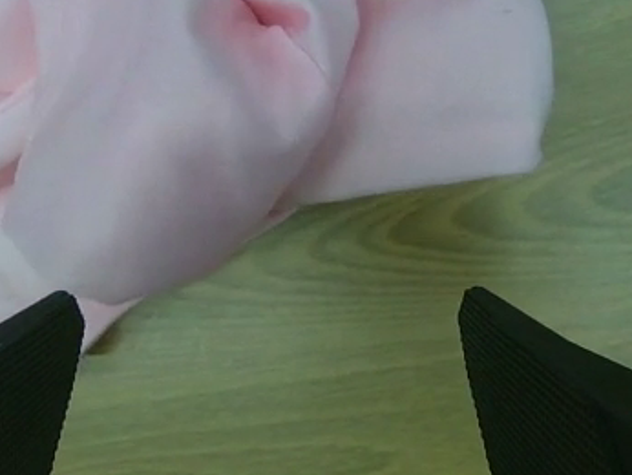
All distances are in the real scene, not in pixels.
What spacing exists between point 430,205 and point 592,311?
6.0 cm

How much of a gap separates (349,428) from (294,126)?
0.111 metres

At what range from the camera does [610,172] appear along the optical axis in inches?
8.61

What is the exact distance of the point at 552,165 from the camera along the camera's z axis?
221 millimetres

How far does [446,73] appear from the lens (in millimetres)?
207

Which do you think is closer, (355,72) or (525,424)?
(525,424)

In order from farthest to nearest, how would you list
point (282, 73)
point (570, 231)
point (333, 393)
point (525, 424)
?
point (333, 393), point (570, 231), point (282, 73), point (525, 424)

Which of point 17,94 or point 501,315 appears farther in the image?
point 17,94

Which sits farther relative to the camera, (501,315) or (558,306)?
(558,306)

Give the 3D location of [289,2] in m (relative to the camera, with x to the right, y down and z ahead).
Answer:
(-0.007, -0.063, 0.191)

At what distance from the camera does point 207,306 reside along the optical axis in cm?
24.7

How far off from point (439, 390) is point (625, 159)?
93 millimetres

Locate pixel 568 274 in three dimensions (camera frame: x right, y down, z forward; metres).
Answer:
(0.079, 0.012, 0.227)

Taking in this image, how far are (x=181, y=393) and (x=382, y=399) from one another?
71mm

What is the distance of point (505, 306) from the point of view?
13.4 centimetres

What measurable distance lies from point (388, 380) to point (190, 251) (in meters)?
0.083

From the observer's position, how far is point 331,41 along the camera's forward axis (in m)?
0.194

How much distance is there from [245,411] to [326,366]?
0.111 ft

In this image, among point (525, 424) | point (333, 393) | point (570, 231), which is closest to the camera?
point (525, 424)

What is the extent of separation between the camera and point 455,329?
23.6cm

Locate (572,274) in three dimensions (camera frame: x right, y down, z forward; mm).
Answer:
(80, 12, 227)

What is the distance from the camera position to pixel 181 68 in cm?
18.4

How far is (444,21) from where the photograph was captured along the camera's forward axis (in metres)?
0.203
